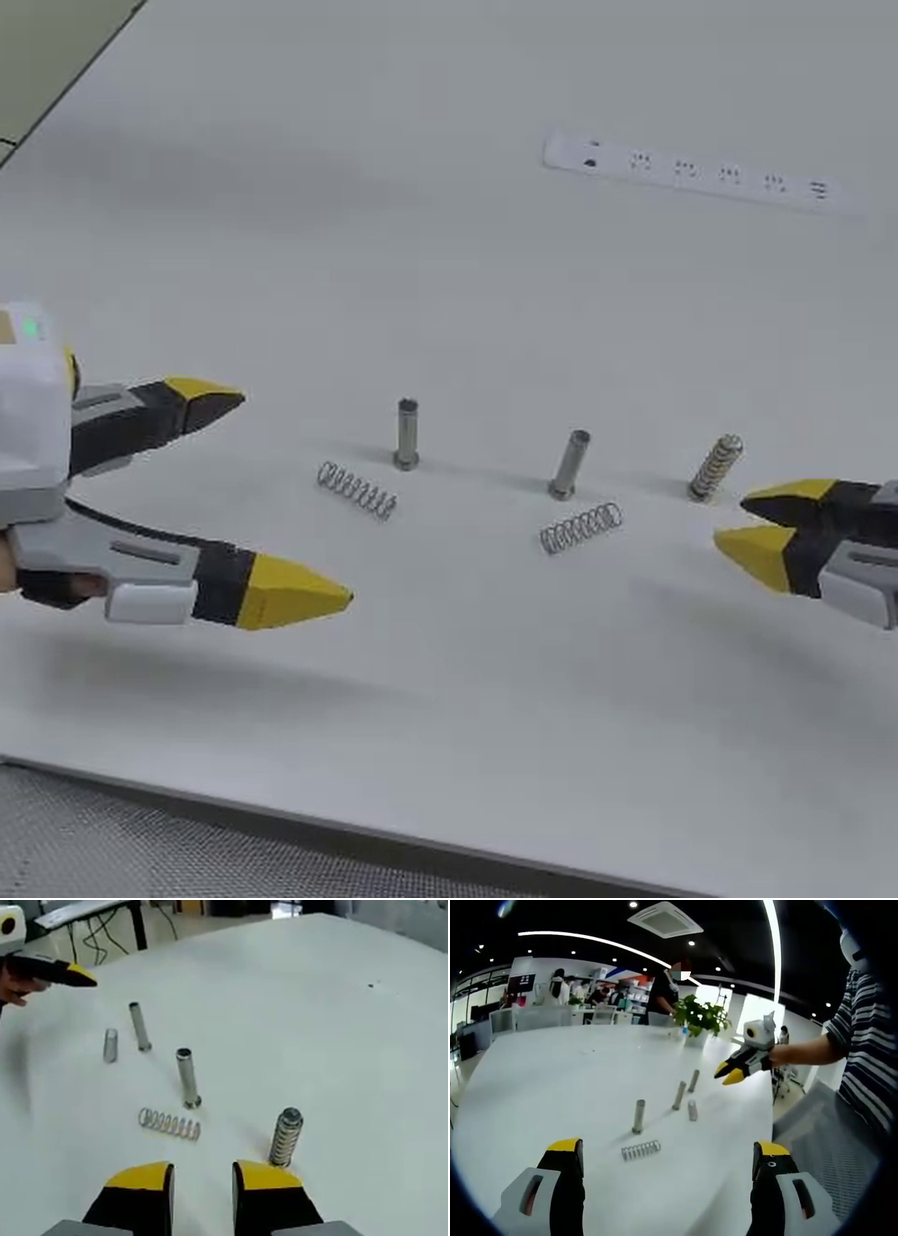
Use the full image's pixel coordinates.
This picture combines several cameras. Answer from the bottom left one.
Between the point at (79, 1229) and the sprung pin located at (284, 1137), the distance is 12.4 cm.
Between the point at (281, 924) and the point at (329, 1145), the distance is 78.4 cm.
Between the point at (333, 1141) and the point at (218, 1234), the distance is 11.3 cm.
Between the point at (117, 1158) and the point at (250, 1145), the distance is 10.5 cm.
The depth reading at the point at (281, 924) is 76.6 cm.
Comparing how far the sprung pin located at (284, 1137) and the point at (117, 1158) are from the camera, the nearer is the sprung pin located at (284, 1137).
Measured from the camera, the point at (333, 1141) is 19.6 cm away.
